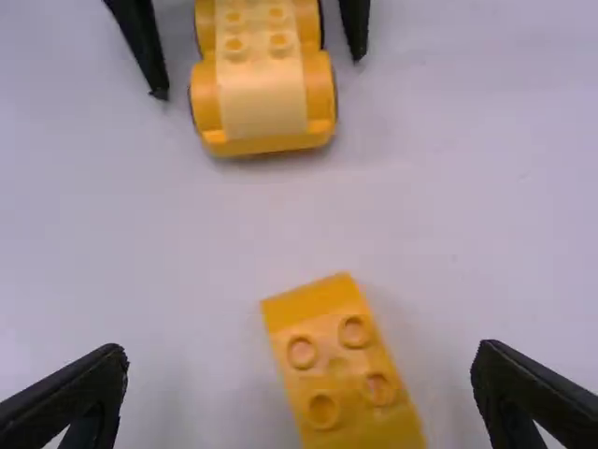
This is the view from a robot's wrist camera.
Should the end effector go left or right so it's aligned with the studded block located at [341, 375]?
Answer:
right
